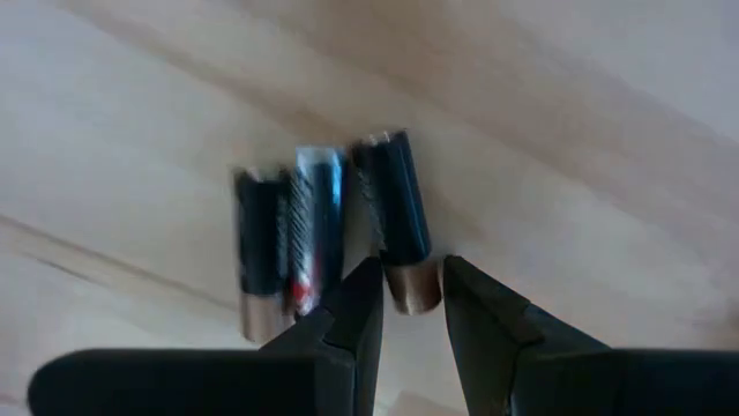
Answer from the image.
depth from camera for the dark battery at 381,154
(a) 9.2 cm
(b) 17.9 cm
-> a
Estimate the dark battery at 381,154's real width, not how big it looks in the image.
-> 1.4 cm
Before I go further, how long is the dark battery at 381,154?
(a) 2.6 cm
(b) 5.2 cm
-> b
